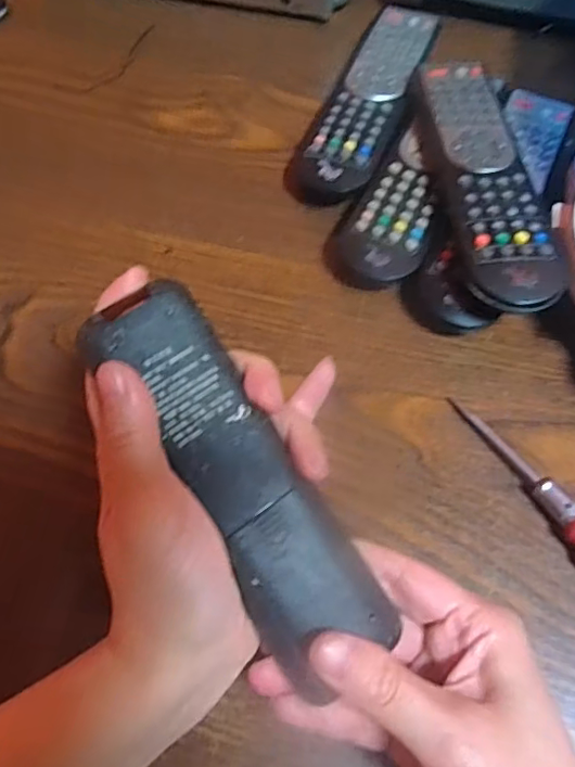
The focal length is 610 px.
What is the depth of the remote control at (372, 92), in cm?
42.5
